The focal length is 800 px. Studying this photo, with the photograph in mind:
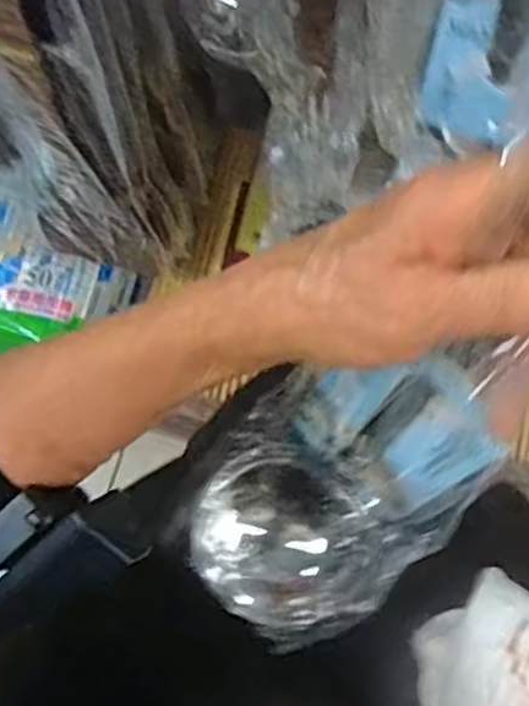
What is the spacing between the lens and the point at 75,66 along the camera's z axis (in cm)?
44.3

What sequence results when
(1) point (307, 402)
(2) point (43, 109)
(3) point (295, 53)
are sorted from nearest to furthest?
(1) point (307, 402)
(3) point (295, 53)
(2) point (43, 109)

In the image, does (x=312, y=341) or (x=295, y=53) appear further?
(x=295, y=53)

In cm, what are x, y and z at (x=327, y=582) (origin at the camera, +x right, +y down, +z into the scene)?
(3.2, 11.6, 39.6)

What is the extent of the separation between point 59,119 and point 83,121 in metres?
0.014

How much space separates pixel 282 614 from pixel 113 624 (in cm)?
13.5

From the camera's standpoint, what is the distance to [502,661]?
0.358 metres

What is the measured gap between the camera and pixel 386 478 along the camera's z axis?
1.231 ft

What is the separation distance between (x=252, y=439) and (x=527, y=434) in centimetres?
32.1

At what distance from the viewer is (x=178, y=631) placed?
49.1 centimetres

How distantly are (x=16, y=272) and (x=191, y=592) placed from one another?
358mm

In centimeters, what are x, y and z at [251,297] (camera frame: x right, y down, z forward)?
(-0.4, -1.8, 26.8)

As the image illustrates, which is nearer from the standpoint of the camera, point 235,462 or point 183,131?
point 235,462

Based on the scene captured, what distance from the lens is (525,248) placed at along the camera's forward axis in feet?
0.775

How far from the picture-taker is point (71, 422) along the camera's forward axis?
290 mm

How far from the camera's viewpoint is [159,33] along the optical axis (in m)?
0.534

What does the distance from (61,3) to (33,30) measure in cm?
2.8

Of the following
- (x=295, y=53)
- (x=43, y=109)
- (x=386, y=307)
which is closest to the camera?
(x=386, y=307)

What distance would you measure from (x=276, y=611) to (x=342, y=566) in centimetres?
4.1

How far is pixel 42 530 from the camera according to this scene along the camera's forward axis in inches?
11.86

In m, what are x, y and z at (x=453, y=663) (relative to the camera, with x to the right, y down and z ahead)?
(0.095, 0.156, 0.387)

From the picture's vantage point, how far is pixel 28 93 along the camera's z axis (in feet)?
1.568

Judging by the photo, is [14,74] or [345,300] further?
[14,74]
